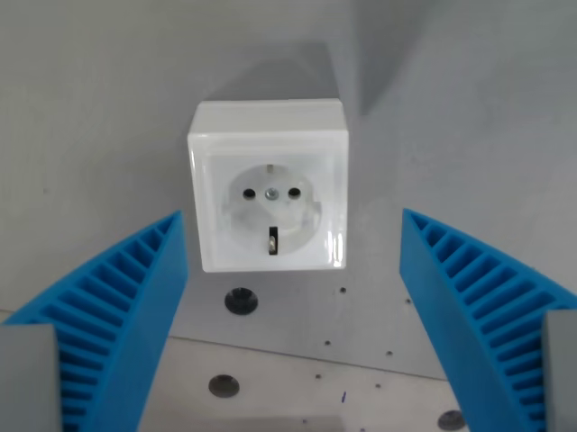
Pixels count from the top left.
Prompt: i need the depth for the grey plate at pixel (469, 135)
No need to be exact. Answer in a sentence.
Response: The z-distance from the camera to the grey plate at pixel (469, 135) is 253 mm.

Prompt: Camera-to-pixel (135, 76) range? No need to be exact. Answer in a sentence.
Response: Pixel (135, 76) has a depth from the camera of 240 mm.

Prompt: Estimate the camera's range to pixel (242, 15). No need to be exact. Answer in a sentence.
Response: The distance between the lens and pixel (242, 15) is 229 mm.

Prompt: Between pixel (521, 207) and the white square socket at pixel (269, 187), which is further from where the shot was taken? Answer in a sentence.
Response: Of the white square socket at pixel (269, 187) and pixel (521, 207), the one farther from the camera is pixel (521, 207).

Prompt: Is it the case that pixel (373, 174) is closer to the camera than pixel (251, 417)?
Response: yes

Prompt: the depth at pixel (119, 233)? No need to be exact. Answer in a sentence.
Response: The distance from the camera to pixel (119, 233) is 276 mm.

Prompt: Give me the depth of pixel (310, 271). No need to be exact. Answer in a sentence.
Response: Pixel (310, 271) lies at roughly 286 mm from the camera.

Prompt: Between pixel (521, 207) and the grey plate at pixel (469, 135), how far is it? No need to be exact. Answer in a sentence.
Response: As the crow flies, the grey plate at pixel (469, 135) to pixel (521, 207) is 48 mm.

